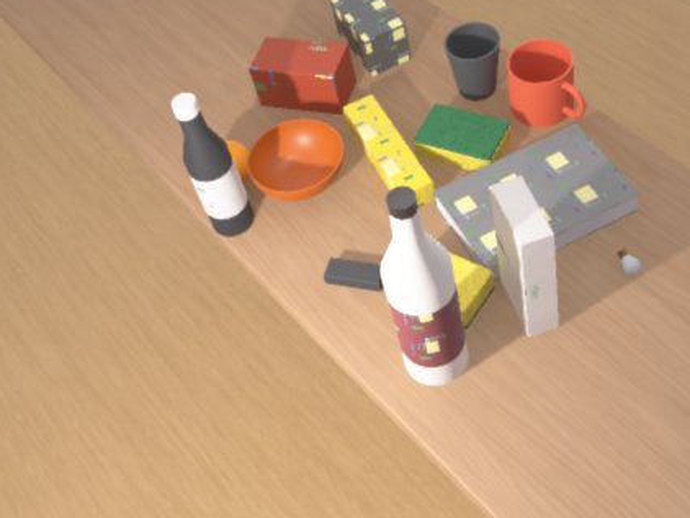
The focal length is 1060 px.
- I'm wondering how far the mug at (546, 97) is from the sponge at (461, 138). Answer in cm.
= 12
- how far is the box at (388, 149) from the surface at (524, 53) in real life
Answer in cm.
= 23
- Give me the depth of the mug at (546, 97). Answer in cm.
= 141
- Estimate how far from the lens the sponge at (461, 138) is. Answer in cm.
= 142
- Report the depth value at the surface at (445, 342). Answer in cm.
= 118
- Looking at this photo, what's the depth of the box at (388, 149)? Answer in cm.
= 143
